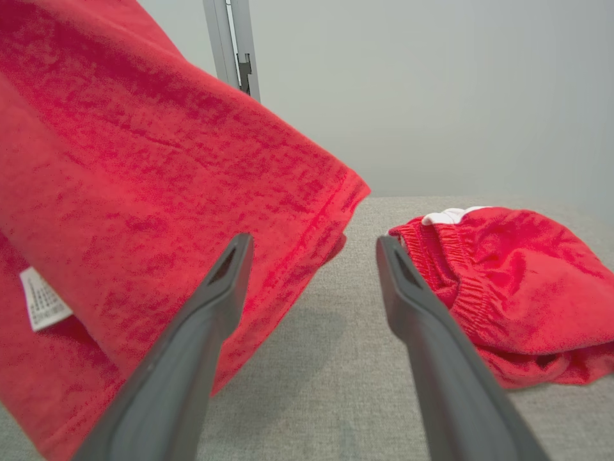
1. Distance of pixel <504, 323> from the lens?
~162 mm
2. I need to know: is pixel <611, 265> nearer the camera than pixel <333, 70> is?
yes
3. What depth would a depth sensor at the camera report for pixel <602, 244>?
~291 mm
4. Based on this photo, what's the distance between pixel <611, 265> and pixel <437, 216>?
~184 mm
